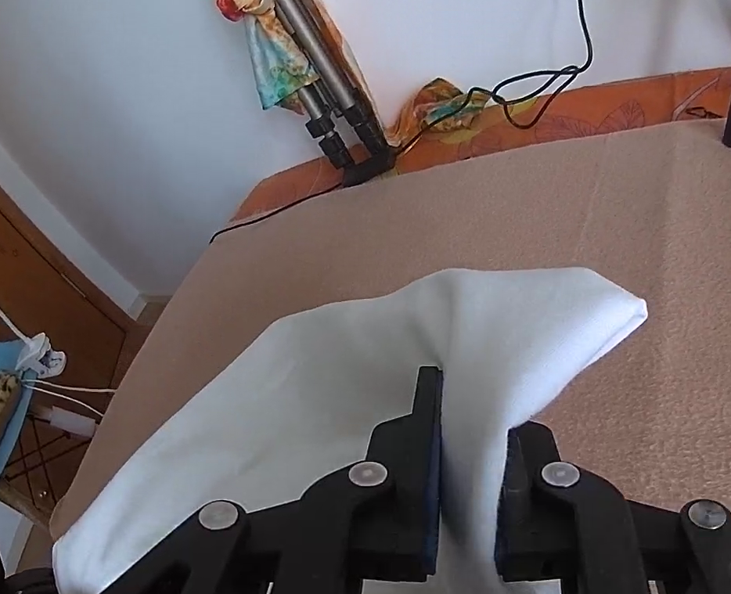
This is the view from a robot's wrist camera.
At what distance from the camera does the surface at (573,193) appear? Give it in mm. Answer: about 308 mm
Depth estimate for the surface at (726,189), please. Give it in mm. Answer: about 230 mm
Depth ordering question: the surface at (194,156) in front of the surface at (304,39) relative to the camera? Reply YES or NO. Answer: NO
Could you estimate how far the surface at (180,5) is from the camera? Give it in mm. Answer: about 542 mm
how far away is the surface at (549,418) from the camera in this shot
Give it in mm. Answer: about 226 mm
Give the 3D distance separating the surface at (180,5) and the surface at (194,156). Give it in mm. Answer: about 295 mm
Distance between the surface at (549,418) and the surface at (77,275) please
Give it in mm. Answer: about 1693 mm
